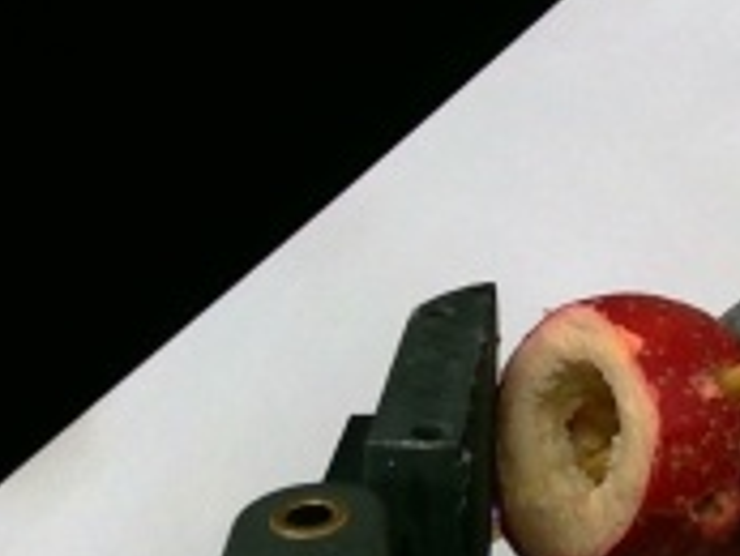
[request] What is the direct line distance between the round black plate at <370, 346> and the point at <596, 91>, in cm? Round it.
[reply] I don't see a round black plate.
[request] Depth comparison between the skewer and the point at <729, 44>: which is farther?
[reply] I don't see the skewer anywhere in the frame.
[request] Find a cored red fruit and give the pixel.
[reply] <639, 451>
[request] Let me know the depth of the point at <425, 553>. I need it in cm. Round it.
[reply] It's roughly 7 centimetres from the lens.
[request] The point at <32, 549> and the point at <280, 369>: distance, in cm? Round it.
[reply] Estimated: 14 centimetres.
